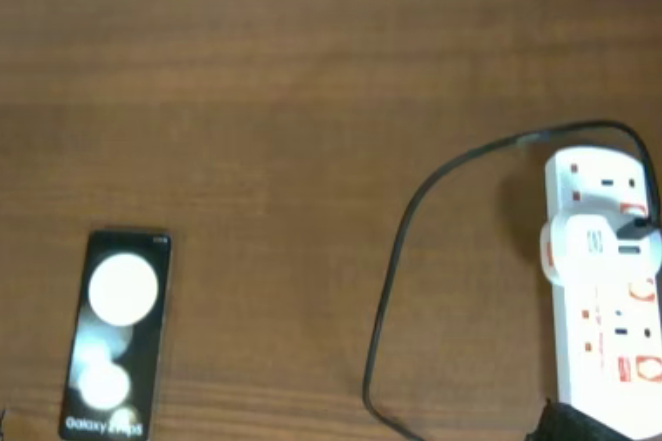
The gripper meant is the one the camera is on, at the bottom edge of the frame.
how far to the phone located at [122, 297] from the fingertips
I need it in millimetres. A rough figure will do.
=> 373 millimeters.
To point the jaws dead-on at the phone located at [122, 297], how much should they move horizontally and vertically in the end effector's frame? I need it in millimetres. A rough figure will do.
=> 117 millimeters left and 171 millimeters down.
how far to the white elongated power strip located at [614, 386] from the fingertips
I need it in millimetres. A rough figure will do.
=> 381 millimeters.
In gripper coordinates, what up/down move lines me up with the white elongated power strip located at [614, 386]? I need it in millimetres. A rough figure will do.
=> 191 millimeters down.
